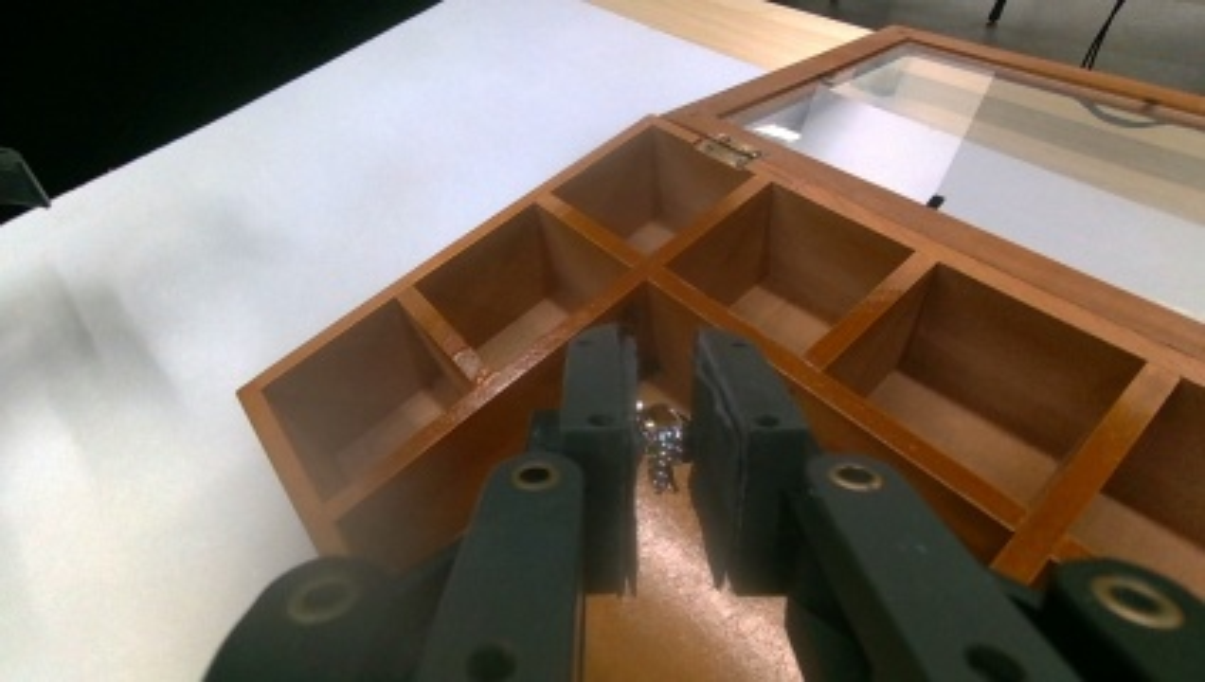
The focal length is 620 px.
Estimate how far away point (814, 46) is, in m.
0.396
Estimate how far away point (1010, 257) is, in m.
0.186
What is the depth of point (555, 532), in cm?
6.1
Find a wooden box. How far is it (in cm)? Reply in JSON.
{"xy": [976, 365], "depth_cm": 19.7}
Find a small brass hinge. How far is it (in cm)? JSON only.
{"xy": [720, 149], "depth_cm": 24.0}
